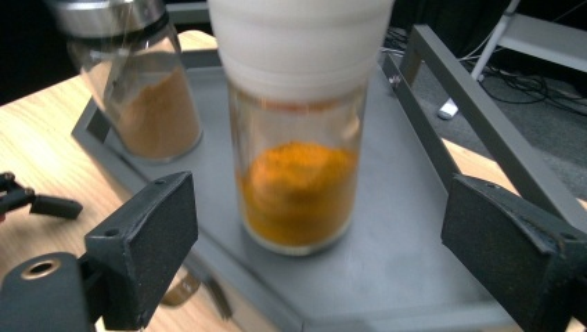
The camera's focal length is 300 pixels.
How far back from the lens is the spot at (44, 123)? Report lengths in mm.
~424 millimetres

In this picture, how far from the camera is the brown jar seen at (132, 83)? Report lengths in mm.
~174 millimetres

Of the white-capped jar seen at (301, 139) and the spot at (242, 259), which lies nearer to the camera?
the white-capped jar seen at (301, 139)

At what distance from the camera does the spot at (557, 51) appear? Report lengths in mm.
~1321 millimetres

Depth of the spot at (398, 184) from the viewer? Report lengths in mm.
~221 millimetres

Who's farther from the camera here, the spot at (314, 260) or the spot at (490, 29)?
the spot at (490, 29)

